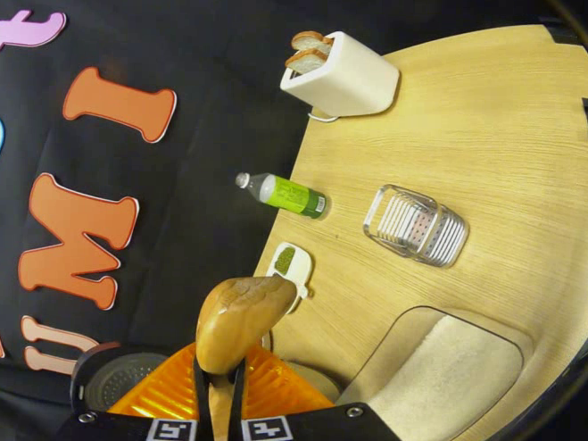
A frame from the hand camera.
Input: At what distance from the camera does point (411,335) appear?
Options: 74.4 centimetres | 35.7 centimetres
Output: 35.7 centimetres
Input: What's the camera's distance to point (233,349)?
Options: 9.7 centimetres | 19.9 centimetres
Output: 9.7 centimetres
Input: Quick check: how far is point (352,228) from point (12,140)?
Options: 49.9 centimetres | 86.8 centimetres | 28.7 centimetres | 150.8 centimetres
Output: 86.8 centimetres
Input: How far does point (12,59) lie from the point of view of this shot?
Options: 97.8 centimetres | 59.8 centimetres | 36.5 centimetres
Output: 36.5 centimetres
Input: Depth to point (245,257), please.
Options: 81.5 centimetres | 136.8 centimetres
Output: 81.5 centimetres
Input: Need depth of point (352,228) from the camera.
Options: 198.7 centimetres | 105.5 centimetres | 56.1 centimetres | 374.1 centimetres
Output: 56.1 centimetres
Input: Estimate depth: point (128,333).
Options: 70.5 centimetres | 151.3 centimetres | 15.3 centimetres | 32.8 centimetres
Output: 70.5 centimetres
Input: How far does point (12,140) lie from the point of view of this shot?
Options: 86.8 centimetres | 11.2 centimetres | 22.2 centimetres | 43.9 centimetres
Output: 43.9 centimetres
